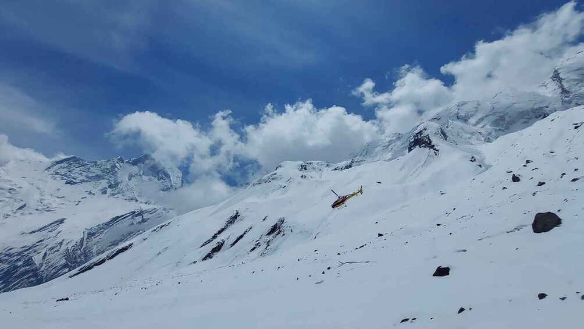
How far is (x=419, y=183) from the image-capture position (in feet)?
229

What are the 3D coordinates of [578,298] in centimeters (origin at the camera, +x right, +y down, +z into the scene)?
(718, 336, 796)

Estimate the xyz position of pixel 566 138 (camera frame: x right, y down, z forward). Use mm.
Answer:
(29132, -2780, 33719)

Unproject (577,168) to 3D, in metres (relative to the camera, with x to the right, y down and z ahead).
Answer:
(19.28, 0.27, 21.41)

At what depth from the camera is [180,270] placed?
7550 cm

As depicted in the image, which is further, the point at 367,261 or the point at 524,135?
the point at 524,135

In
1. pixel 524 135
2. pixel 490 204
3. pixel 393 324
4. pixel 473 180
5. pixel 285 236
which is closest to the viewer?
pixel 393 324

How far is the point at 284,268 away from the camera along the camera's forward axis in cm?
2650

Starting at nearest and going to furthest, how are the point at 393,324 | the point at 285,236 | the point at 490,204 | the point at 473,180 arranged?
the point at 393,324 < the point at 490,204 < the point at 473,180 < the point at 285,236

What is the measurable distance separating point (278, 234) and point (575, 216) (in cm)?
6571

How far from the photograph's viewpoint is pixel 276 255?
134 ft

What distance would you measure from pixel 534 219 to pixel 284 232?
62402 mm

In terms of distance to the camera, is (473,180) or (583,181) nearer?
(583,181)

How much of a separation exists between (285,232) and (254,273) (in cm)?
4791

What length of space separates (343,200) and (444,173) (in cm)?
2851

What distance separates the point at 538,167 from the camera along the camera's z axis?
1115 inches

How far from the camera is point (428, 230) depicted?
79.6 feet

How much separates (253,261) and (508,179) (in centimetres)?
2944

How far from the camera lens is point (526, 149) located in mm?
41219

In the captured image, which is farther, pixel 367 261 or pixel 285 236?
pixel 285 236

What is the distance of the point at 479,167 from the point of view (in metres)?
66.1

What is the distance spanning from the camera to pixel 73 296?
40.5 metres

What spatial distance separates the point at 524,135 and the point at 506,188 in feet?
117
